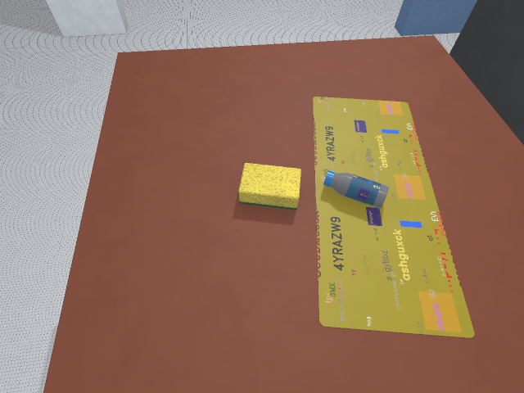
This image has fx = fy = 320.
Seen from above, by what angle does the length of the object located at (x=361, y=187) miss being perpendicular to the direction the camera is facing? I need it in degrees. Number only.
24
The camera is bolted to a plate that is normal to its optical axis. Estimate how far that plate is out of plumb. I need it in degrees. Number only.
55
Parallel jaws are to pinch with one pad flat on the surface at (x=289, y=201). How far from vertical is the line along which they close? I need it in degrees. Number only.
89
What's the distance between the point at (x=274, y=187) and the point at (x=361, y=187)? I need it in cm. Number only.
16
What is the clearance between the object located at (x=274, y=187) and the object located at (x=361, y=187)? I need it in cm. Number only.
5
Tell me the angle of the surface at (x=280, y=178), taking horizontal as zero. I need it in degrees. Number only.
0
